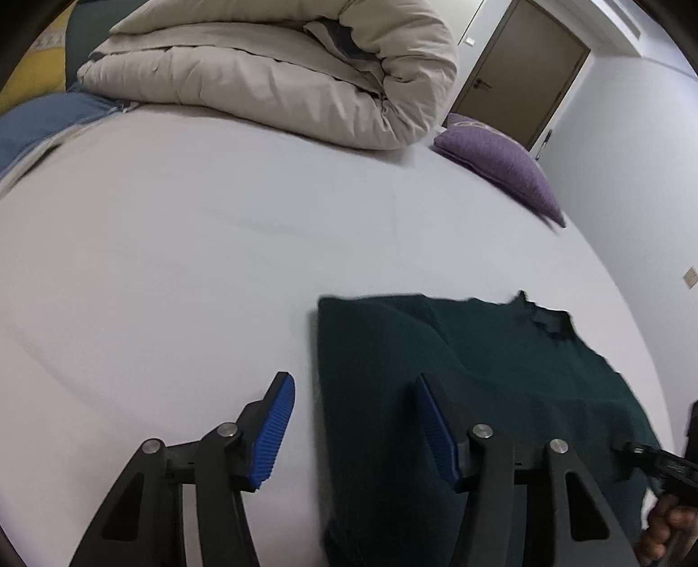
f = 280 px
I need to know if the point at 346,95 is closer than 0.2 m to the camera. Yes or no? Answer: no
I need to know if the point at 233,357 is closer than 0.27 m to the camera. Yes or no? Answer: yes
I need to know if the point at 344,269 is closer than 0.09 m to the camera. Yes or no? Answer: no
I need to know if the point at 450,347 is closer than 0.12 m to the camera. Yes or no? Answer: no
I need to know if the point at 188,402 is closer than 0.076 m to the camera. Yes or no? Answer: no
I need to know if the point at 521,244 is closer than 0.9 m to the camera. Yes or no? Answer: yes
